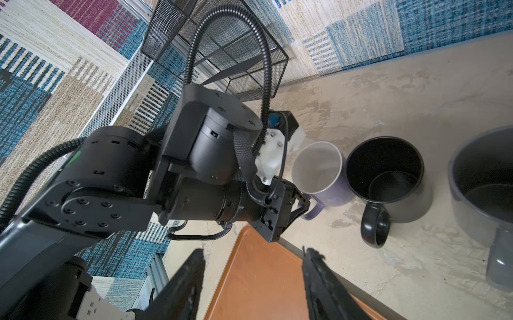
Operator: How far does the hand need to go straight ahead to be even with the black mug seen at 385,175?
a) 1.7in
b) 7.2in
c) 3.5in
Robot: b)
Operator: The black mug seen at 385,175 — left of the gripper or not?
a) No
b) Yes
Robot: a)
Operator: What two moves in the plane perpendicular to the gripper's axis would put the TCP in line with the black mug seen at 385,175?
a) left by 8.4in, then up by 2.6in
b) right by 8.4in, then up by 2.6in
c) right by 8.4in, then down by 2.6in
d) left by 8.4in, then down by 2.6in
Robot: c)
